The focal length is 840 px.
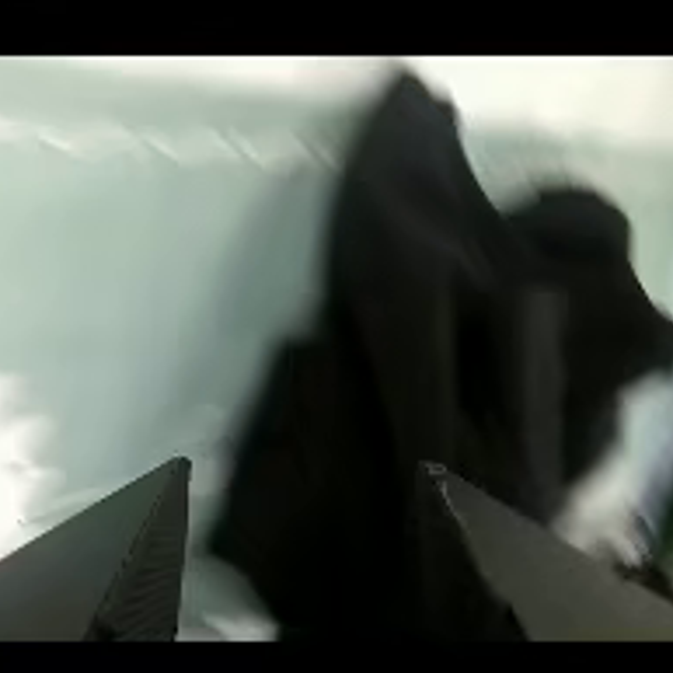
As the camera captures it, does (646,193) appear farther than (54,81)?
Yes

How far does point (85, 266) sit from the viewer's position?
9.50 inches

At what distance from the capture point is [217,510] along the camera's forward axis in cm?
31.6

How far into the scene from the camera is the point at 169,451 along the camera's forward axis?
11.31 inches

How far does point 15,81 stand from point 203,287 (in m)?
0.088

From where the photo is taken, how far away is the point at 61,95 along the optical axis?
22.3 cm

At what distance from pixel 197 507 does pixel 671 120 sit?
36.0 cm

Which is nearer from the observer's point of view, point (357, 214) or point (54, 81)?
point (54, 81)

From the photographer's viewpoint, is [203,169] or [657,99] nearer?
[203,169]

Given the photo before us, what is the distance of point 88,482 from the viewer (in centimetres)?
26.6

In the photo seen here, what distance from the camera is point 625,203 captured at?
486 millimetres

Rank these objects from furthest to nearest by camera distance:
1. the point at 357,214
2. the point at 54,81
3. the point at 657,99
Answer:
the point at 657,99, the point at 357,214, the point at 54,81

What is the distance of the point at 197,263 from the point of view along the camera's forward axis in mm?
272

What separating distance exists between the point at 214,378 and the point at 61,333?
0.213 ft

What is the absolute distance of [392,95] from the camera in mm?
312

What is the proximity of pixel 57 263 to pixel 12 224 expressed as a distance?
0.017 meters

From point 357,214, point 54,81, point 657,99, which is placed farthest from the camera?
point 657,99

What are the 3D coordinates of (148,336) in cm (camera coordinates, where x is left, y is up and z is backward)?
(6.0, 0.0, -26.6)

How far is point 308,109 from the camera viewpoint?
0.286m

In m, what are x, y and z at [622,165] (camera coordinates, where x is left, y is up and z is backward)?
(-0.157, 0.094, -0.466)

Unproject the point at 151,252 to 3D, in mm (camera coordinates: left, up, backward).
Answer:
(57, 26, -257)

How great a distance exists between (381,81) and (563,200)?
0.485ft

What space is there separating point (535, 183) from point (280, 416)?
0.583 feet
